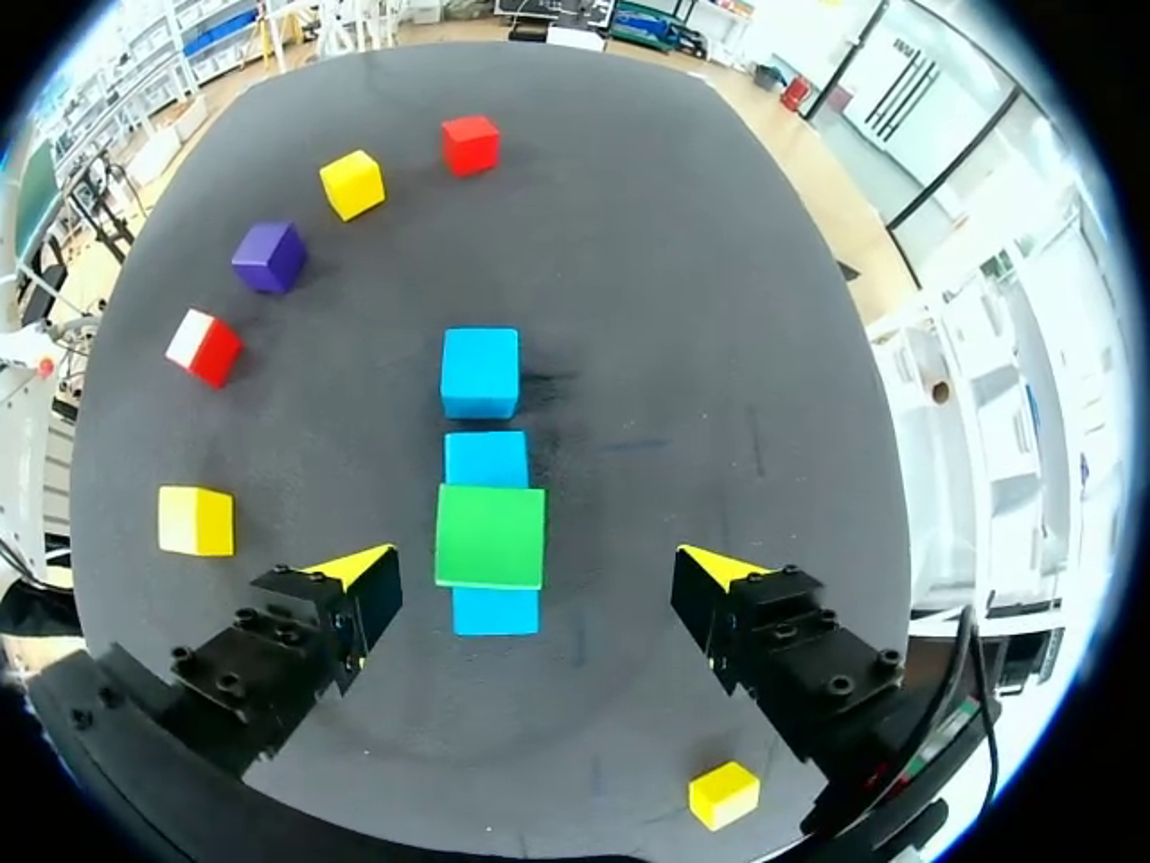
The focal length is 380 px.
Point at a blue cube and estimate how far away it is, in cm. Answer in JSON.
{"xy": [480, 358], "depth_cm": 14.7}
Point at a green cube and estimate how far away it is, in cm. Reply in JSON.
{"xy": [489, 529], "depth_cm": 10.1}
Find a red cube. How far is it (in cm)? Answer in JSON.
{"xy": [469, 135], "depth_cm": 19.0}
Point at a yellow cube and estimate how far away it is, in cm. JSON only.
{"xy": [353, 178], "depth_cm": 16.9}
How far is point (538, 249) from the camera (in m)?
0.204
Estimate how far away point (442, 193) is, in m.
0.207
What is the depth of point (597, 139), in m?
0.250
